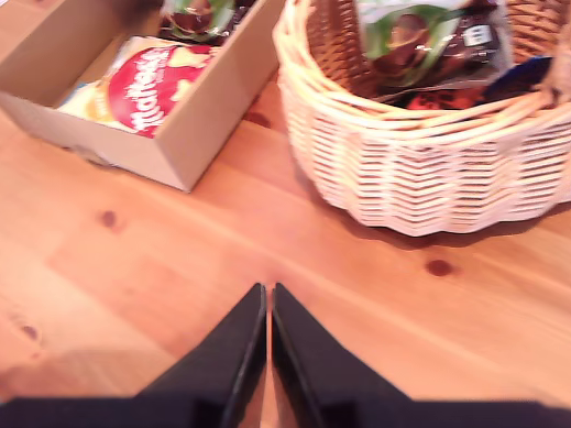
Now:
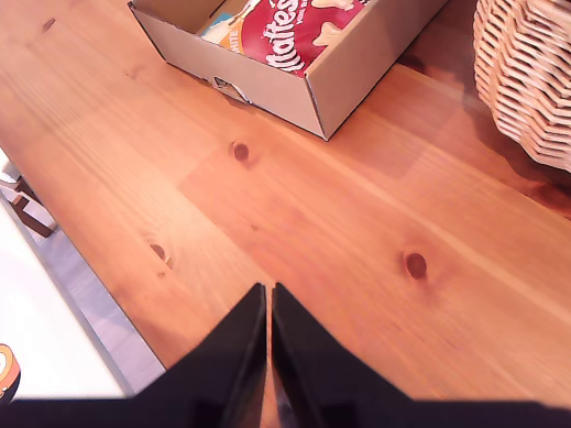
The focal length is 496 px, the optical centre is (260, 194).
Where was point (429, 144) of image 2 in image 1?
[279, 188]
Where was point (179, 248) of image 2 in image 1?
[52, 325]
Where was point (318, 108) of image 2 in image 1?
[173, 164]
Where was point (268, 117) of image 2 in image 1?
[133, 177]
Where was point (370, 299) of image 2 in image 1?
hidden
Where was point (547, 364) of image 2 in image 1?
[395, 369]
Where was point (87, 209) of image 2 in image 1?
out of view
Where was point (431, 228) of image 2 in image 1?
[288, 264]
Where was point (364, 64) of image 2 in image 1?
[212, 124]
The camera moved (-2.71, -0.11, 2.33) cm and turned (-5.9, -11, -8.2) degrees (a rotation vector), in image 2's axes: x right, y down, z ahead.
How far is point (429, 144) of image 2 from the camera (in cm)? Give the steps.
Same point in image 1: (279, 188)
Lens distortion: small
Corrected for the turn = (279, 188) rotated by (5.9, 11, 8.2) degrees = (381, 146)
Parallax in x = 381 − 429 = -48 px
Pixels from centre = 381 − 260 = 121 px
Depth = (focal length × move right − pixels from centre × move ahead) ÷ parallax = (496 × (-2.71) − 121 × 2.33) ÷ (-48) = (-1344.16 − 281.93) ÷ (-48) = -1626.09 ÷ (-48) = 33.9 cm
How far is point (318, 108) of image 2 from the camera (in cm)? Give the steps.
Same point in image 1: (173, 164)
Lens distortion: small
Corrected for the turn = (173, 164) rotated by (5.9, 11, 8.2) degrees = (277, 108)
Parallax in x = 277 − 318 = -41 px
Pixels from centre = 277 − 260 = 17 px
Depth = (focal length × move right − pixels from centre × move ahead) ÷ parallax = (496 × (-2.71) − 17 × 2.33) ÷ (-41) = (-1344.16 − 39.61) ÷ (-41) = -1383.77 ÷ (-41) = 33.8 cm
